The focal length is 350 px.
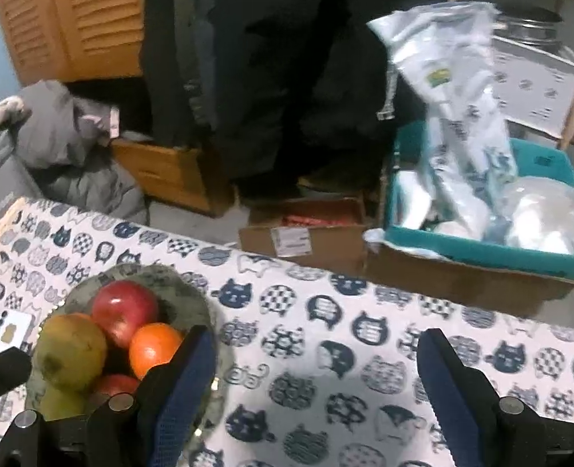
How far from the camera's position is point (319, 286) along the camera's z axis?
355 mm

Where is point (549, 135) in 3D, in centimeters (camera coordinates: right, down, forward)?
(51.8, -20.2, 54.2)

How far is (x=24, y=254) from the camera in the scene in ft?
1.460

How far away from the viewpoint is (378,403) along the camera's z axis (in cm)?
28.7

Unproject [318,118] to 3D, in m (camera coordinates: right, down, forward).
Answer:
(0.053, -0.200, 0.593)

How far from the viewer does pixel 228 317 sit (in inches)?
14.19

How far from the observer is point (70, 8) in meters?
0.603

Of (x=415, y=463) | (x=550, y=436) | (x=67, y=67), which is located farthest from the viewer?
(x=67, y=67)

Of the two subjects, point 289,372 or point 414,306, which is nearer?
point 289,372

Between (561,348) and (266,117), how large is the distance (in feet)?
1.689

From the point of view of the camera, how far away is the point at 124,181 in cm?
93.7

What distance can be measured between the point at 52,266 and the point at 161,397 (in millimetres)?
472

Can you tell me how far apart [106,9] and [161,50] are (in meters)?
0.257

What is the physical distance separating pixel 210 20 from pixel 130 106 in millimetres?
618

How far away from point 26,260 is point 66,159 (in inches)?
15.71

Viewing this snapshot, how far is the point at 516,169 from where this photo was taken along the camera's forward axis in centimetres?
51.3

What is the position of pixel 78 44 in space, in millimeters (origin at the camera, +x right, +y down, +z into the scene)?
(-535, -475, 683)

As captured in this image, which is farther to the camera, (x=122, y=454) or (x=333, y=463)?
(x=333, y=463)

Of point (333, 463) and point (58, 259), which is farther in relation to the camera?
point (58, 259)

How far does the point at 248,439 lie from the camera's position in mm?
263

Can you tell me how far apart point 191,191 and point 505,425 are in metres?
0.913

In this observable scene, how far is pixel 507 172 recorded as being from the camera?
1.610 feet

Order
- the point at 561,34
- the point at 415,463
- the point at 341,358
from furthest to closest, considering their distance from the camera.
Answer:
the point at 561,34
the point at 341,358
the point at 415,463
